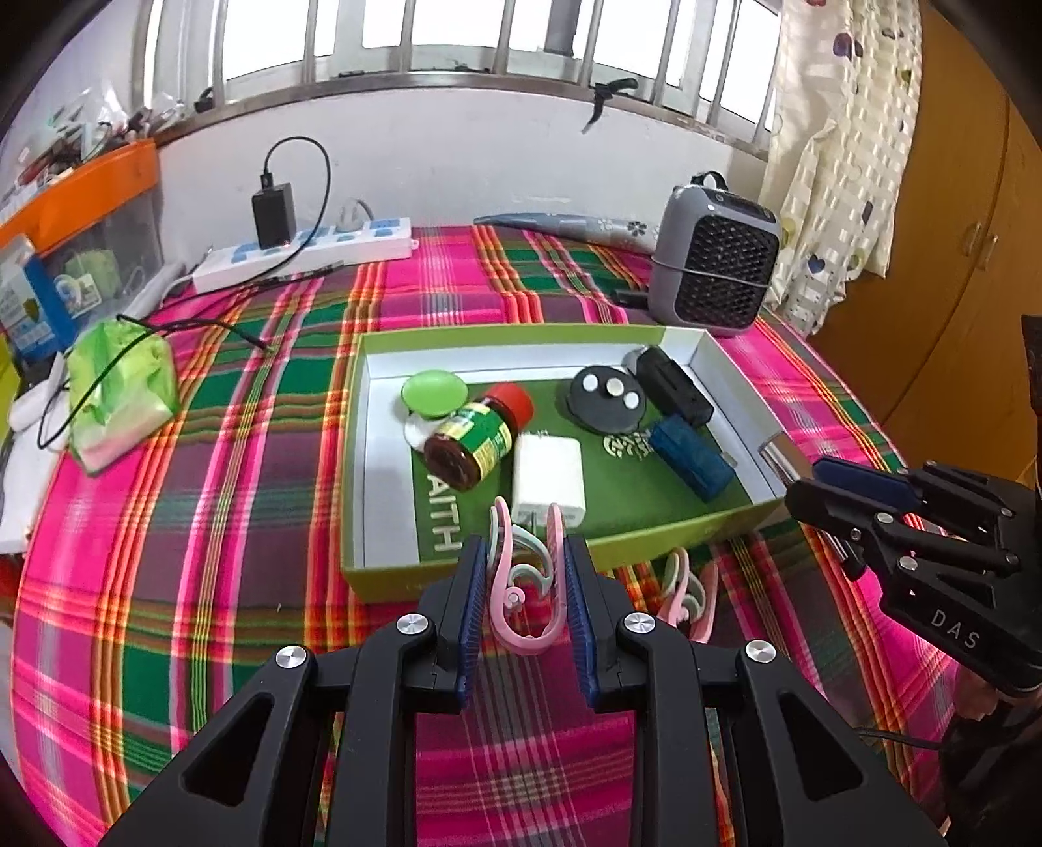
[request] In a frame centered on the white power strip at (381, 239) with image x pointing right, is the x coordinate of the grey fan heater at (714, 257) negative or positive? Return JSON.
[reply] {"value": "positive"}
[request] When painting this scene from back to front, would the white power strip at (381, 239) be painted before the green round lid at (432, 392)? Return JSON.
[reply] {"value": "yes"}
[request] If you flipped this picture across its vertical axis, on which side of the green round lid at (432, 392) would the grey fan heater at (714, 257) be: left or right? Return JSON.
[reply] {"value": "left"}
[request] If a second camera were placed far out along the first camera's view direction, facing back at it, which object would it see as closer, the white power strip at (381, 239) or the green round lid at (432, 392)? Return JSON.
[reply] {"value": "the white power strip"}
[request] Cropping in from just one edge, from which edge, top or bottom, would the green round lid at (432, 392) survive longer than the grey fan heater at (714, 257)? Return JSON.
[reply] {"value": "top"}
